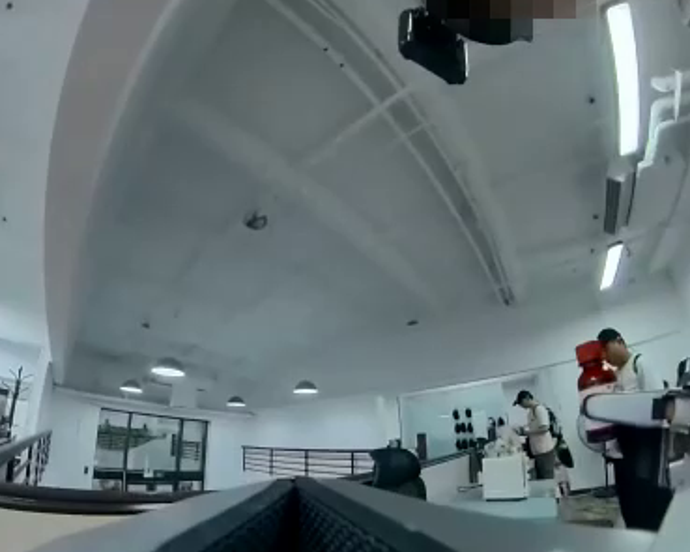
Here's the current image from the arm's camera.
[request] I want to know how far pixel (505,461) is from the camera.
A) 82 cm B) 141 cm
[reply] B) 141 cm
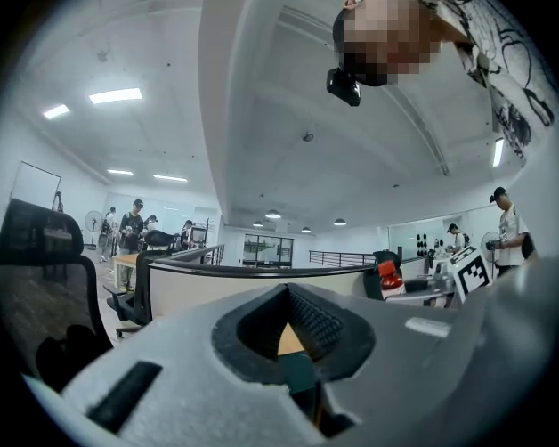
[request] I want to know how far pixel (299,157) is from the camera.
A) 92 cm B) 337 cm C) 48 cm D) 176 cm
[reply] B) 337 cm
